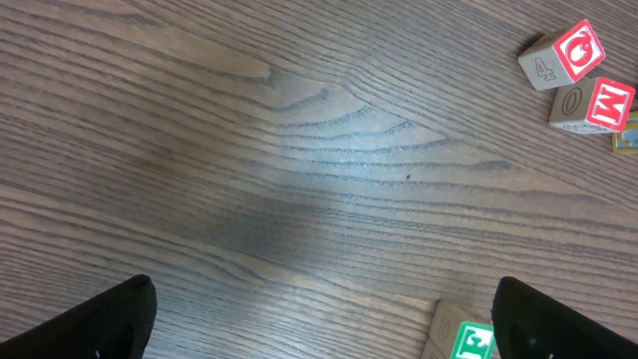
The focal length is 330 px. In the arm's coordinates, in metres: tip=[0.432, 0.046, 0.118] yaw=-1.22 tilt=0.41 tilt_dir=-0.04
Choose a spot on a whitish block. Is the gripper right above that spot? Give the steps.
Whitish block: at (565, 54)
Spot straight below the gripper: (289, 215)
Gap right in the picture ≈ 0.175 m
Gap up in the picture ≈ 0.108 m
Picture right, in the arm's axes = (cos(yaw), sin(yaw)) = (cos(-1.22), sin(-1.22)) = (0.344, -0.939)
Picture up, in the arm's axes = (-sin(yaw), cos(yaw)) = (0.939, 0.344)
Move = gap right × picture right + gap up × picture up = 0.175 × (0.344, -0.939) + 0.108 × (0.939, 0.344) = (0.162, -0.127) m
New position = tip + move = (0.432, 0.046) + (0.162, -0.127) = (0.594, -0.081) m
Distance to move = √(0.162² + (-0.127)²) = 0.206 m
Lined up (within 0.02 m)? 0.206 ≥ 0.02, so no
